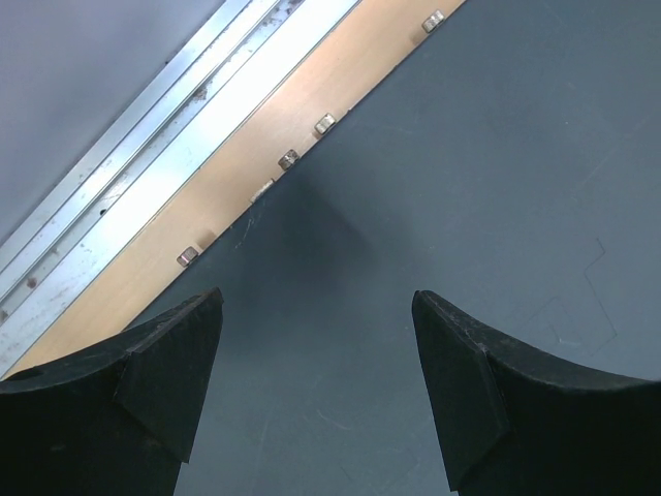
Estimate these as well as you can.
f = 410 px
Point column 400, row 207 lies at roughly 17.6 centimeters from the camera.
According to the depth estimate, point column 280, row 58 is 22.1 centimeters from the camera.
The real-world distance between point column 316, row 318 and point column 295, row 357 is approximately 2.1 centimeters.
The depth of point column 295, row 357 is 18.6 centimeters.
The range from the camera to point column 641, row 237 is 18.5 centimeters.
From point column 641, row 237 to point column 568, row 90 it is 7.6 centimeters.
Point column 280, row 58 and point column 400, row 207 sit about 11.4 centimeters from each other.
